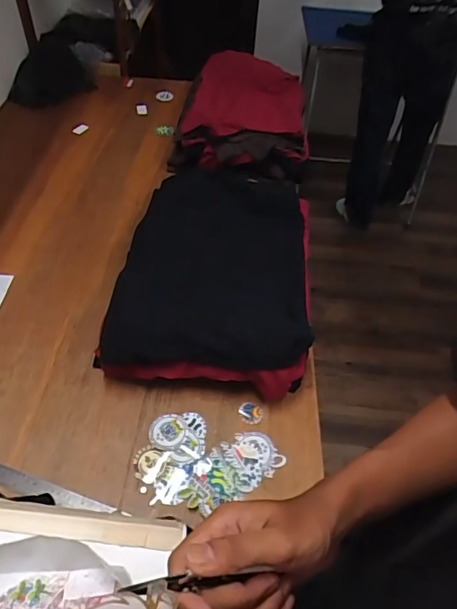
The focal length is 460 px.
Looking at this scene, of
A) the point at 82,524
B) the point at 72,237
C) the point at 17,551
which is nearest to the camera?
the point at 17,551

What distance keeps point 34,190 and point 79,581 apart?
902 millimetres

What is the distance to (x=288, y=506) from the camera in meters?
0.34

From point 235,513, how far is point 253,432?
0.44 meters

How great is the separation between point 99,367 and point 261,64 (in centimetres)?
105.2

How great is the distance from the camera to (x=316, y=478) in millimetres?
742

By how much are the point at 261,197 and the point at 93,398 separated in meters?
0.60

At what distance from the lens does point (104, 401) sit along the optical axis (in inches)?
30.83

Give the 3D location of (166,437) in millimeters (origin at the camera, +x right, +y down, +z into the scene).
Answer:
(-100, 213, 749)

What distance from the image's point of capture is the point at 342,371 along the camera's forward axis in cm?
179.2

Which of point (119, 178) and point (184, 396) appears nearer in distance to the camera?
point (184, 396)

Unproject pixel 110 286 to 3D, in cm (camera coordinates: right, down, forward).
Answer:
(-24.8, -3.9, 96.2)

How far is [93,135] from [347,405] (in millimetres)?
1254

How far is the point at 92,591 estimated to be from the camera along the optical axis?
0.47 metres

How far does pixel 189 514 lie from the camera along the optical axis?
0.68 m

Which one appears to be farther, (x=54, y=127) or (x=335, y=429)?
(x=335, y=429)

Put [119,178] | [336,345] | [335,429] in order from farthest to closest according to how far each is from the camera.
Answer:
1. [336,345]
2. [335,429]
3. [119,178]

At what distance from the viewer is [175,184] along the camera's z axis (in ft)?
3.48

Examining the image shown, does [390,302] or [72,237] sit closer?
[72,237]

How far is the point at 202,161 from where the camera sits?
45.84 inches

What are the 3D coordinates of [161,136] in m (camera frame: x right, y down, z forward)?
(-0.194, -0.489, 1.317)

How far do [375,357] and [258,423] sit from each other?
119.8 cm

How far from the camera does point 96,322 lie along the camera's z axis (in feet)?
2.94
